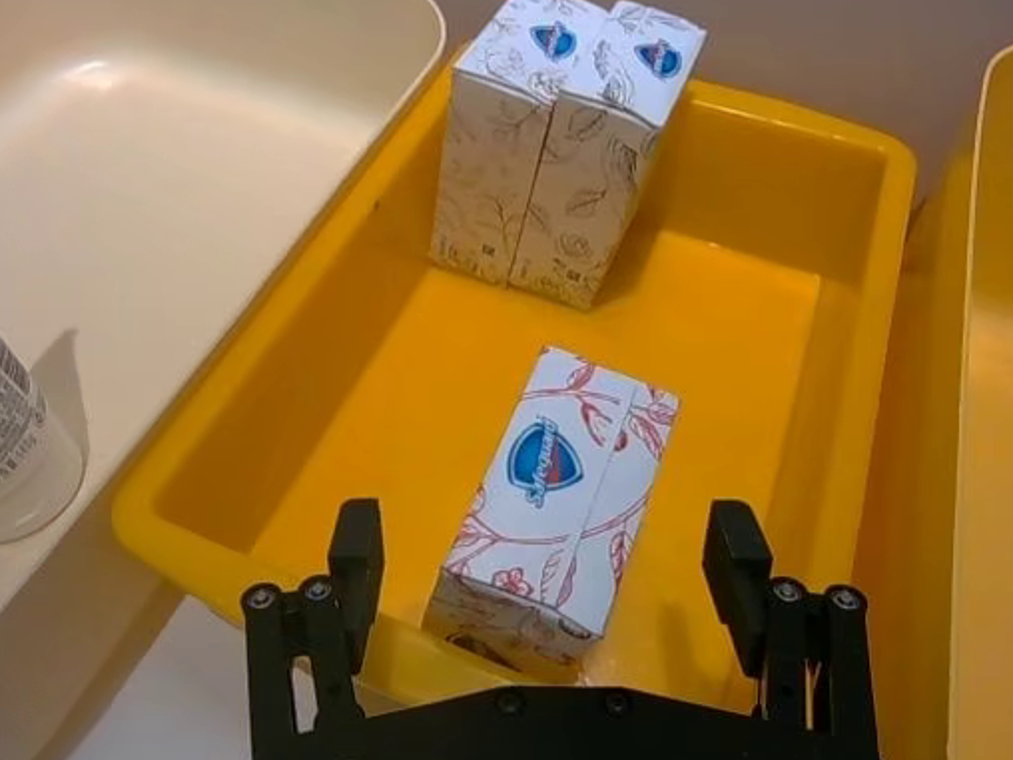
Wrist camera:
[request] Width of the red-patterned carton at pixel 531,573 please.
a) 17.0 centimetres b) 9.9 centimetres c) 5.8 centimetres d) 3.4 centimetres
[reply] d
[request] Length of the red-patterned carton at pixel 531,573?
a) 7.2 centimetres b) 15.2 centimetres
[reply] a
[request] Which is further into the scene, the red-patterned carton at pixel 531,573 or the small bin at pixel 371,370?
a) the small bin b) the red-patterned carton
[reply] a
